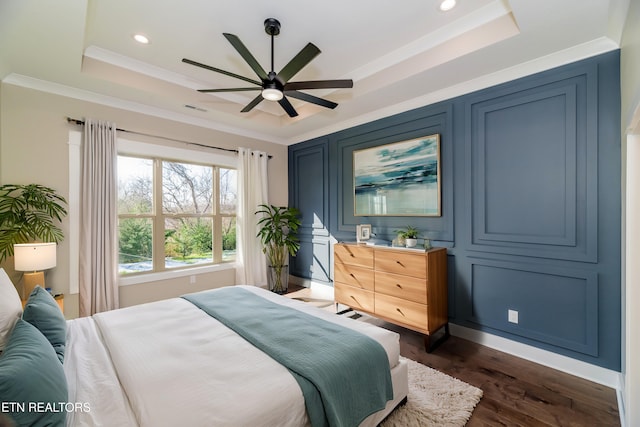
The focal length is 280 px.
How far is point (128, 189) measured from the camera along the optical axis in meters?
3.68

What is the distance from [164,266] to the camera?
3.92 m

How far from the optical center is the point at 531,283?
8.56 ft

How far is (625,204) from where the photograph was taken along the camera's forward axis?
1.90m

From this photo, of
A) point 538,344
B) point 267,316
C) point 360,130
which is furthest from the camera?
point 360,130

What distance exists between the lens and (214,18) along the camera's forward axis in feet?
7.80

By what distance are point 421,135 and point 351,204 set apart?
4.47ft

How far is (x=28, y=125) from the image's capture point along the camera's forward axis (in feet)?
9.60

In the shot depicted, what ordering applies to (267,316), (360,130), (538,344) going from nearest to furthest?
1. (267,316)
2. (538,344)
3. (360,130)

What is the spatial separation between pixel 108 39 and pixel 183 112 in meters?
1.23

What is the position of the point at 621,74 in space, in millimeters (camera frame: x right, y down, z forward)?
(2261, -1043, 2135)

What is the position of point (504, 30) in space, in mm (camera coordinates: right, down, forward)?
(1470, -1458, 2268)

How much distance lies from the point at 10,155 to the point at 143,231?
4.79 ft

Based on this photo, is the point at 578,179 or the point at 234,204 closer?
the point at 578,179

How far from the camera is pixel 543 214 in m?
2.54

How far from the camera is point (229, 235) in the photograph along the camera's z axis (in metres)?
4.61

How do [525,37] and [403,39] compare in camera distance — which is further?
[403,39]

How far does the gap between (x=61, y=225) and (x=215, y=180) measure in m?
1.91

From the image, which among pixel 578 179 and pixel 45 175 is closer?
pixel 578 179

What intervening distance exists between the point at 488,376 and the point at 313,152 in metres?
3.73

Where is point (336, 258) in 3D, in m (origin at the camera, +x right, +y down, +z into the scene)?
(0.21, 0.58, 3.69)

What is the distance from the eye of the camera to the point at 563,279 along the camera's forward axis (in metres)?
2.44

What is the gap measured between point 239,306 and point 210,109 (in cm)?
268
